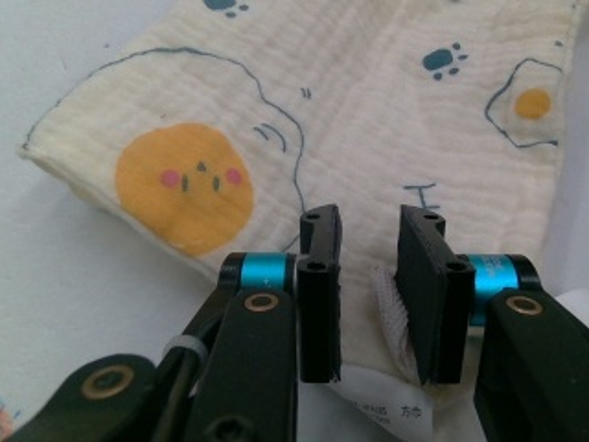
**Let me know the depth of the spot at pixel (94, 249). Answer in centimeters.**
12.0 centimeters

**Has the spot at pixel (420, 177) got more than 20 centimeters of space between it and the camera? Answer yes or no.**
no

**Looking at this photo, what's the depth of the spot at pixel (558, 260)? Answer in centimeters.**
11.2 centimeters

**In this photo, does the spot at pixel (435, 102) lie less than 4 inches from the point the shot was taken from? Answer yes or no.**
no

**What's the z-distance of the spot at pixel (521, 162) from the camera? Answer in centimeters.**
12.0 centimeters

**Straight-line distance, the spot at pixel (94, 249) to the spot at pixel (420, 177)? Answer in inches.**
3.8 inches

